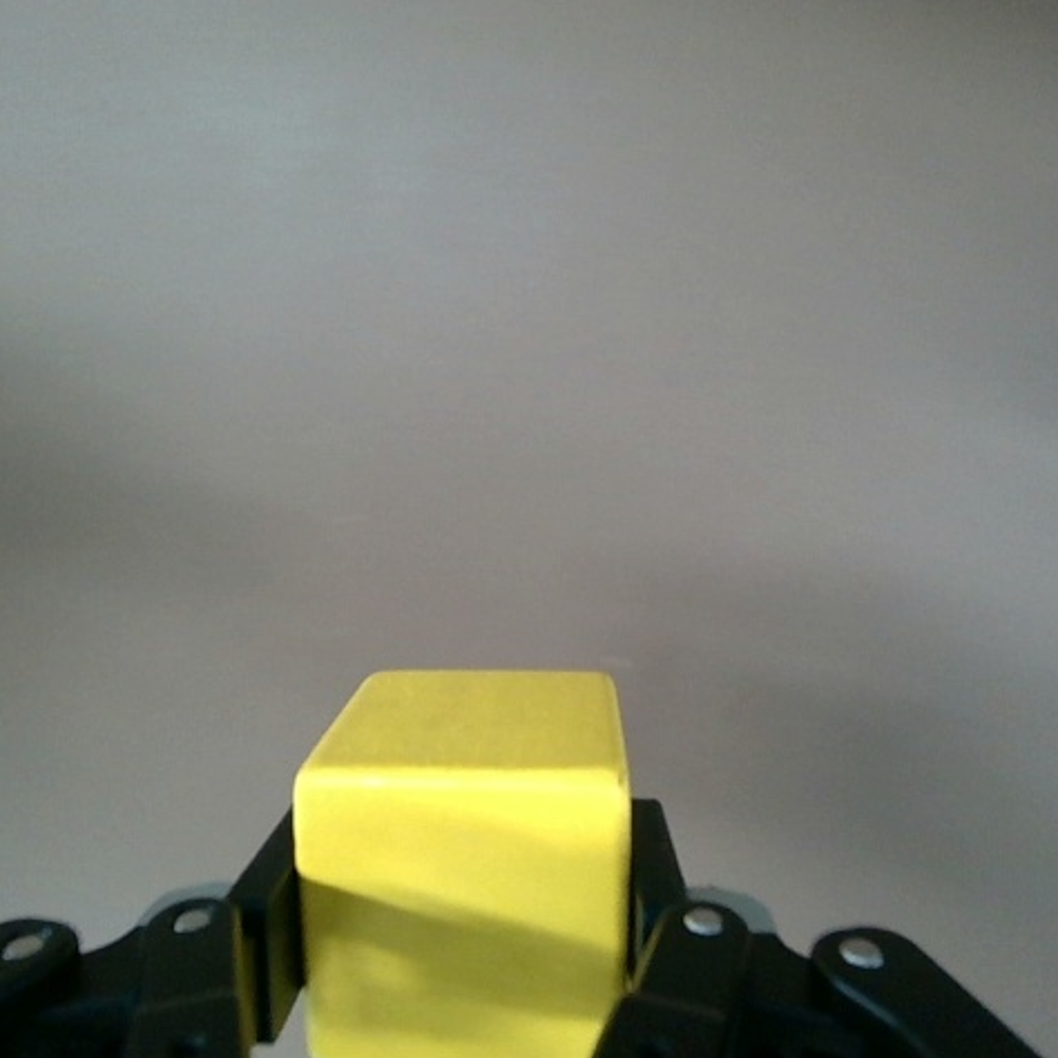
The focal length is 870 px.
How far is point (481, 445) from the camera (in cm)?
41.5
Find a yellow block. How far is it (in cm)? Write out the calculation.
Pixel: (460, 797)
Edge pixels: (297, 868), (628, 868)
Apparent size = 628 - 297 = 331 px
True size ≈ 5.1 cm
Distance from the camera = focal length · true size / apparent size = 870 · 5.1 / 331 = 13.4 cm
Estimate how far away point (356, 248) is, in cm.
40.3
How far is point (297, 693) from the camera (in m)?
0.45
